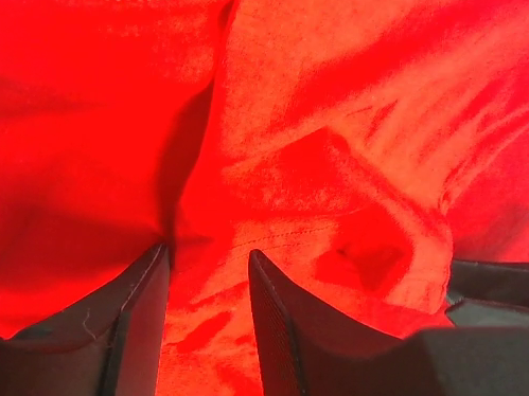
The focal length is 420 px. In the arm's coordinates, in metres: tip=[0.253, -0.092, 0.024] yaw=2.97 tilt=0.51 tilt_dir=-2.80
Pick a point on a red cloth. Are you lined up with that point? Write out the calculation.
Red cloth: at (338, 111)
Going straight down, the gripper lands at: (200, 249)
Error right in the picture ≈ 0.048 m
Error up in the picture ≈ 0.047 m
Picture right, in the arm's axes = (cos(yaw), sin(yaw)) = (cos(2.97), sin(2.97)) = (-0.985, 0.171)
Picture up, in the arm's axes = (-sin(yaw), cos(yaw)) = (-0.171, -0.985)
Move = error right × picture right + error up × picture up = 0.048 × (-0.985, 0.171) + 0.047 × (-0.171, -0.985) = (-0.055, -0.038) m
New position = tip + move = (0.253, -0.092) + (-0.055, -0.038) = (0.198, -0.130) m
Length of the move = √((-0.055)² + (-0.038)²) = 0.067 m
Lined up (within 0.02 m)? 0.067 ≥ 0.02, so no
